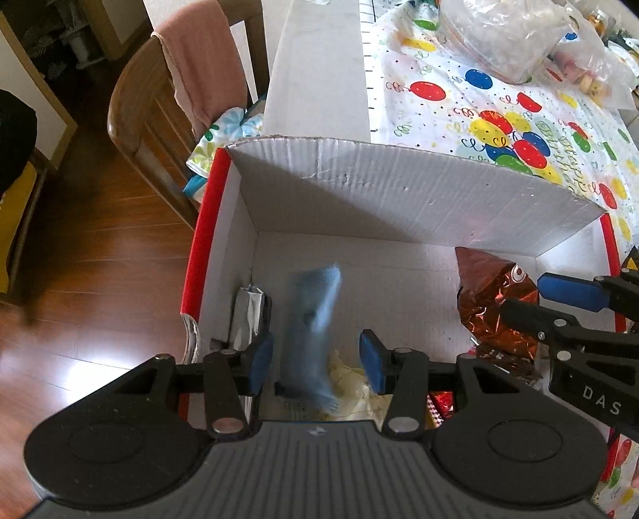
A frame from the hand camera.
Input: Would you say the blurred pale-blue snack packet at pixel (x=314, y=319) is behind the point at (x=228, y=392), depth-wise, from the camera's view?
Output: yes
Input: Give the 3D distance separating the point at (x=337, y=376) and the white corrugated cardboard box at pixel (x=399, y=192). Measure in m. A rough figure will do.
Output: It comes to 0.13 metres.
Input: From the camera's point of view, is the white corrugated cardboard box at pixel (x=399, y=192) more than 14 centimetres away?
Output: yes
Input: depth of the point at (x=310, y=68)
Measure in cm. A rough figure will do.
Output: The depth is 31 centimetres.
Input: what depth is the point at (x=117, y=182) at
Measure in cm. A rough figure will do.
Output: Around 110 centimetres.
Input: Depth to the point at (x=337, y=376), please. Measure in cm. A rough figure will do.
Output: Depth: 19 centimetres.
